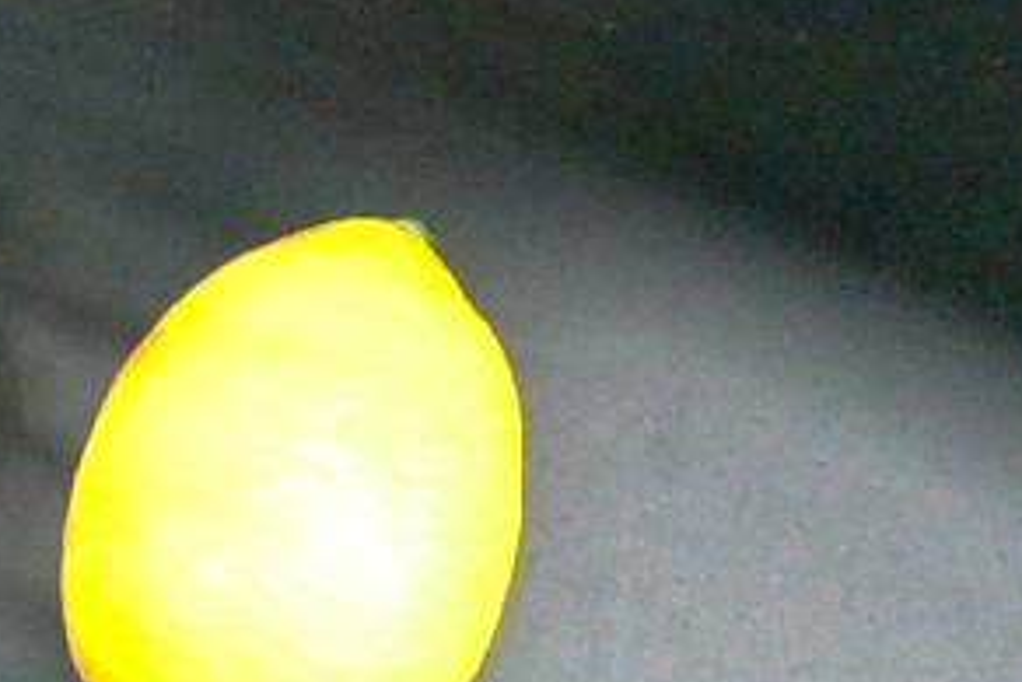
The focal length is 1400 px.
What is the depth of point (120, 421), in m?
0.190
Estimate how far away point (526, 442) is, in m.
0.238
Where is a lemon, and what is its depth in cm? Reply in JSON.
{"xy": [292, 533], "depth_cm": 17.8}
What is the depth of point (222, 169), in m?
0.259
